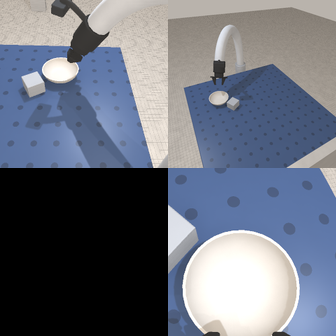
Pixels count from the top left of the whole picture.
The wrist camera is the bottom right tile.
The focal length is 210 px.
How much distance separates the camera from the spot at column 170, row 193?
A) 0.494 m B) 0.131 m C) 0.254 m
C) 0.254 m
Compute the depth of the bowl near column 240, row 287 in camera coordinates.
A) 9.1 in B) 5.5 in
A) 9.1 in
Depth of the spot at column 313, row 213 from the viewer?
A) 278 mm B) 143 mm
A) 278 mm
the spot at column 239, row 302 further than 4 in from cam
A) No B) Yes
B) Yes
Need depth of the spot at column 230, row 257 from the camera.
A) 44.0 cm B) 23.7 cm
B) 23.7 cm
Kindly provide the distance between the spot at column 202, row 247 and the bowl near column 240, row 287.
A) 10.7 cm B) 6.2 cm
B) 6.2 cm
